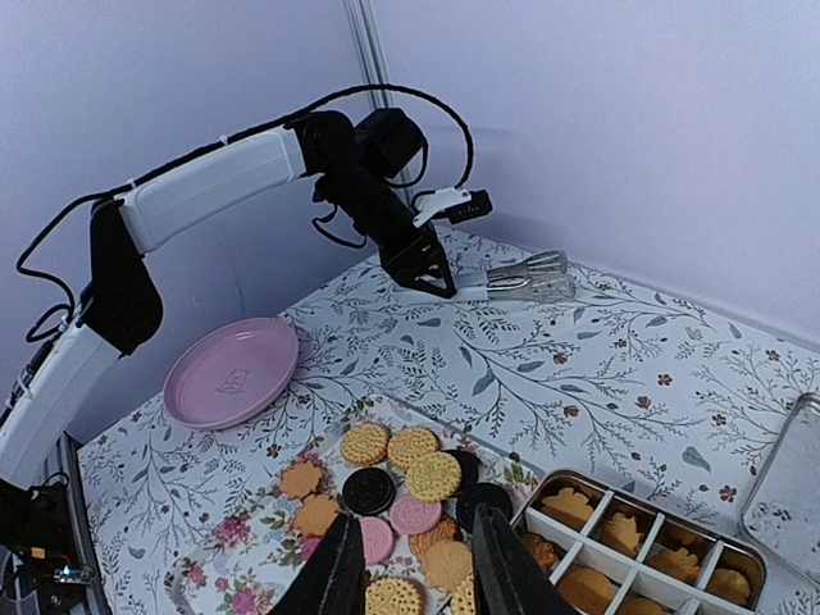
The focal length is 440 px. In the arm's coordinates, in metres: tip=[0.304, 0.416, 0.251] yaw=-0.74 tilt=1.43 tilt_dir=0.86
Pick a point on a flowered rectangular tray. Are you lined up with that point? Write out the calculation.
Flowered rectangular tray: at (237, 575)
Where the gripper would land if lowered vertically: below the picture
Gap right in the picture ≈ -0.209 m
Gap up in the picture ≈ 0.079 m
Picture right, in the arm's axes = (cos(yaw), sin(yaw)) = (cos(-0.74), sin(-0.74)) = (0.738, -0.674)
Picture up, in the arm's axes = (-sin(yaw), cos(yaw)) = (0.674, 0.738)
Move = gap right × picture right + gap up × picture up = -0.209 × (0.738, -0.674) + 0.079 × (0.674, 0.738) = (-0.101, 0.199) m
New position = tip + move = (0.304, 0.416) + (-0.101, 0.199) = (0.203, 0.615) m
Distance to move = √((-0.101)² + 0.199²) = 0.223 m
Lined up (within 0.02 m)? 0.223 ≥ 0.02, so no
